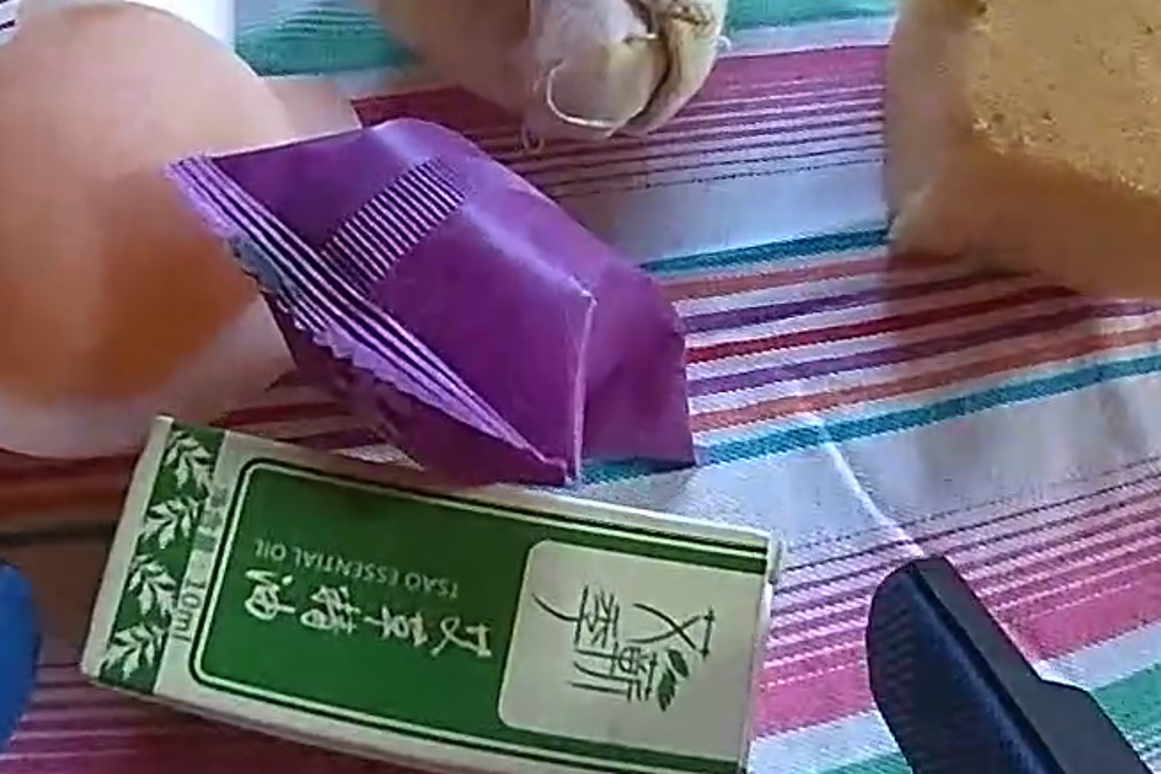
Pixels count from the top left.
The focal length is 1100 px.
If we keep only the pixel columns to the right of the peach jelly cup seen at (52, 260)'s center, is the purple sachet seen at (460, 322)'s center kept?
Yes.
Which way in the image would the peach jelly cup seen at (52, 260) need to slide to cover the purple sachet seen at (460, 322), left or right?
Right.
